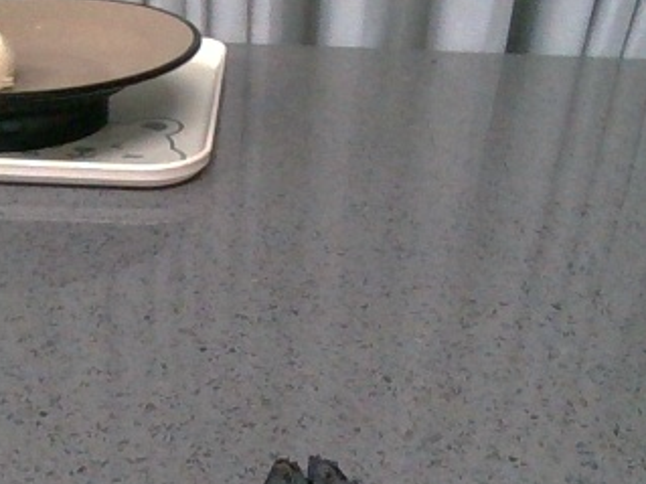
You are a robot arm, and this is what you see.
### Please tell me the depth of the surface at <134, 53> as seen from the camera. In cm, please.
Roughly 50.9 cm.

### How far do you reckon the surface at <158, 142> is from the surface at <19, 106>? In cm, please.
Roughly 9.0 cm.

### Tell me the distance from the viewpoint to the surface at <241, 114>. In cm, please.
Roughly 52.7 cm.

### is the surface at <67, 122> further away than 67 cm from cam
No.

